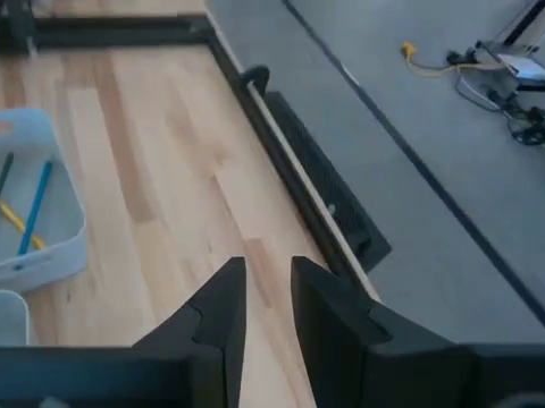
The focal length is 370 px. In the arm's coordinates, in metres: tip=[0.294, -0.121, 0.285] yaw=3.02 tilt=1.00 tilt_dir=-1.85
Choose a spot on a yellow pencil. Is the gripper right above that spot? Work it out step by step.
Yellow pencil: pixel (6, 209)
Where the gripper would land: (167, 405)
Gap right in the image ~ -0.210 m
Gap up in the image ~ 0.199 m
Image right, in the arm's axes = (cos(yaw), sin(yaw)) = (cos(3.02), sin(3.02)) = (-0.993, 0.121)
Image up, in the arm's axes = (-sin(yaw), cos(yaw)) = (-0.121, -0.993)
Move = gap right * image right + gap up * image up = -0.210 * (-0.993, 0.121) + 0.199 * (-0.121, -0.993) = (0.184, -0.223) m
New position = tip + move = (0.294, -0.121) + (0.184, -0.223) = (0.478, -0.344) m
Length of the move = sqrt(0.184**2 + (-0.223)**2) = 0.289 m
Lined up (within 0.02 m)? 0.289 >= 0.02, so no
